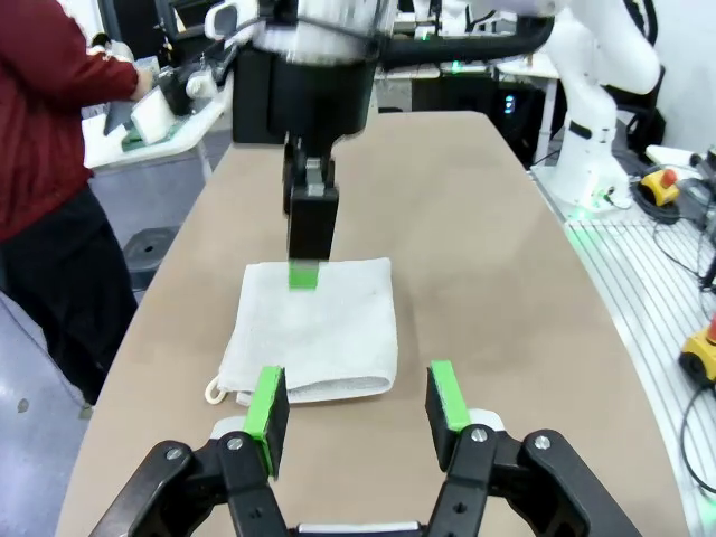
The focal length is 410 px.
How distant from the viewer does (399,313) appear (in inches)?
17.73

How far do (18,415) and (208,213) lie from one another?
5.308ft

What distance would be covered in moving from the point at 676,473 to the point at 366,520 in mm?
435

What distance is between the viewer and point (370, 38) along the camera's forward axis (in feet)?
0.654

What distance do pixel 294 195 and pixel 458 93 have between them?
70.71 inches

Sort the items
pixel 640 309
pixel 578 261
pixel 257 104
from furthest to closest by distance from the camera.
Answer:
pixel 640 309, pixel 578 261, pixel 257 104

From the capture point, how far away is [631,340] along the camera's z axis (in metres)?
0.548

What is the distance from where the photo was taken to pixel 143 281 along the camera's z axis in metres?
1.338

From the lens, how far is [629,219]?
77.5 cm

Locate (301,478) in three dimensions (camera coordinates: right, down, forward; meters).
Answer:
(-0.047, 0.174, 0.316)

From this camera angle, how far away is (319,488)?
30.9 centimetres

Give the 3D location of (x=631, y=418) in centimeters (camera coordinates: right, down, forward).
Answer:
(27.0, 14.1, 31.7)

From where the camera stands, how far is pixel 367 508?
0.960 feet

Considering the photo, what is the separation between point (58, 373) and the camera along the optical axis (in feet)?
4.828

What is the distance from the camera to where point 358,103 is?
238mm

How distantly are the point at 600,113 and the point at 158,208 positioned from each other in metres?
2.567

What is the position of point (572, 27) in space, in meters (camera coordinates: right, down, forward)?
(0.405, -0.466, 0.585)

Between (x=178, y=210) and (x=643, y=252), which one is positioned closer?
(x=643, y=252)

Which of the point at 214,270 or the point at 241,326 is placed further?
the point at 214,270

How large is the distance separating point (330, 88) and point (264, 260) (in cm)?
34.7

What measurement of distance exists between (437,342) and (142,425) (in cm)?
32.1

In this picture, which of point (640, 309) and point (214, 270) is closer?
point (214, 270)

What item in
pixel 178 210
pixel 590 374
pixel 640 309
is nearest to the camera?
pixel 590 374
